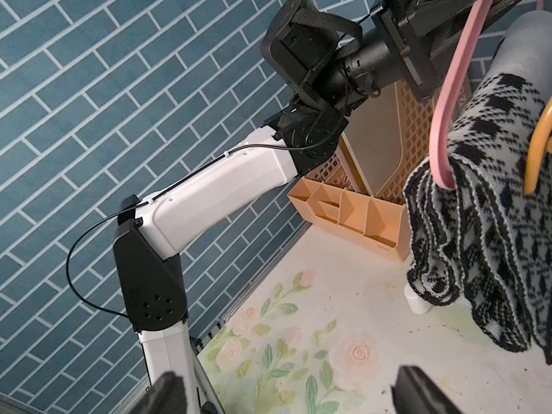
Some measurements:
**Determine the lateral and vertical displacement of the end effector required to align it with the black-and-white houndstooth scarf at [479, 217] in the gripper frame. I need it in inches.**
Right by 5.2 inches, down by 0.8 inches.

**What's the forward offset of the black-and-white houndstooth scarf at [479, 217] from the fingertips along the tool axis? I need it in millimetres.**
126 millimetres.

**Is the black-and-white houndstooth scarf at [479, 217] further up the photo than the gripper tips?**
Yes.

